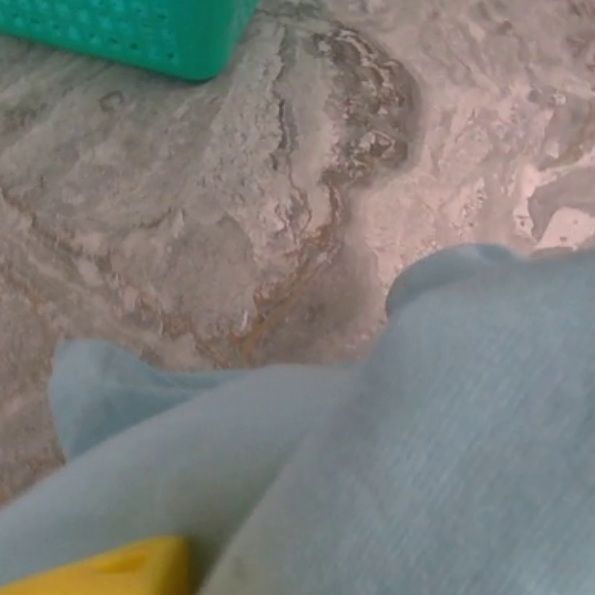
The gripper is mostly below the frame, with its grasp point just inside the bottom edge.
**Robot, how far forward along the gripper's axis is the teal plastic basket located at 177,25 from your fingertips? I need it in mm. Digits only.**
238

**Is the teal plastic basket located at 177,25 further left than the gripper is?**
Yes

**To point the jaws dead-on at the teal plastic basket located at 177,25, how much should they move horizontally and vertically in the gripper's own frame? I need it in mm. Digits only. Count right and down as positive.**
[-53, -86]

